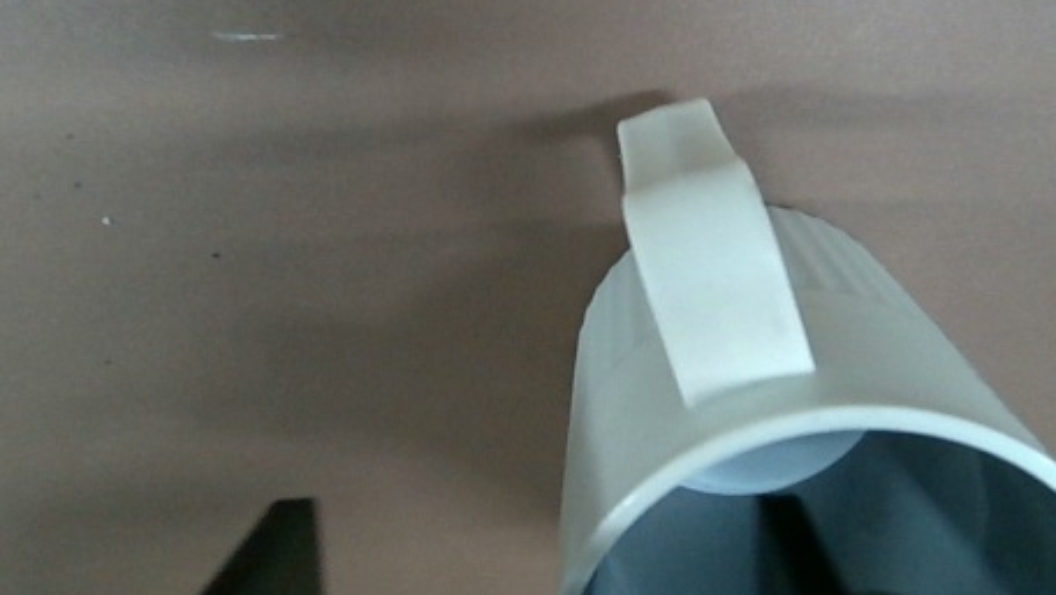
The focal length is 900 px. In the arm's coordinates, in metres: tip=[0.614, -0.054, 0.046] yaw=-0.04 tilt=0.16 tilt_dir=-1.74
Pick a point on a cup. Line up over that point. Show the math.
Cup: at (825, 424)
Spot straight below the gripper: (558, 361)
Error right in the picture ≈ 0.042 m
Error up in the picture ≈ 0.040 m, after correcting for the viewing angle (in raw pixels, the point is below the landing spot)
Picture right, in the arm's axes = (cos(yaw), sin(yaw)) = (cos(-0.04), sin(-0.04)) = (0.999, -0.040)
Picture up, in the arm's axes = (-sin(yaw), cos(yaw)) = (0.040, 0.999)
Move = error right × picture right + error up × picture up = 0.042 × (0.999, -0.040) + 0.040 × (0.040, 0.999) = (0.044, 0.038) m
Target = tip + move = (0.614, -0.054) + (0.044, 0.038) = (0.658, -0.016) m
Length of the move = √(0.044² + 0.038²) = 0.058 m
Lined up before moving (within 0.02 m)? 0.058 ≥ 0.02, so no
